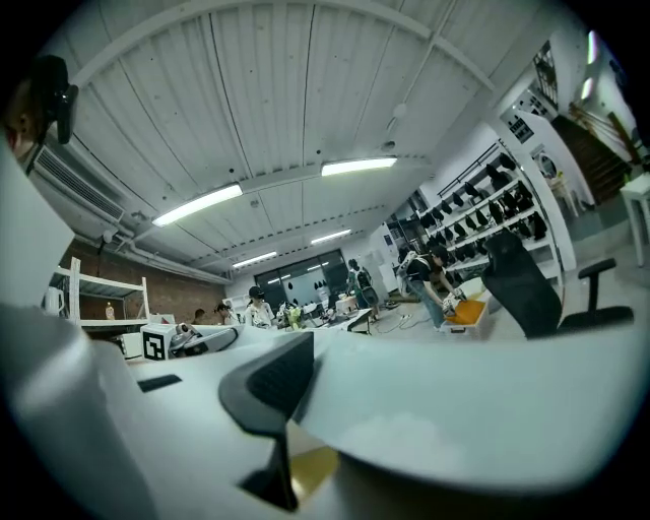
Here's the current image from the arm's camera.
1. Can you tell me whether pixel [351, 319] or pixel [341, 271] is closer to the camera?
The closer one is pixel [351, 319].
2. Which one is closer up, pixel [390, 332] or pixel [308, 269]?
Should be pixel [390, 332].
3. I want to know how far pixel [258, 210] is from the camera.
About 2.63 m.
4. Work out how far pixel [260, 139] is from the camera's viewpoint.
I'd say 1.39 m.
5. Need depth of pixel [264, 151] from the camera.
1.57 m.
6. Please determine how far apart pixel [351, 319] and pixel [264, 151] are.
About 2.47 m.
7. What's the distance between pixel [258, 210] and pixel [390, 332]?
Roughly 3.32 m in a straight line.
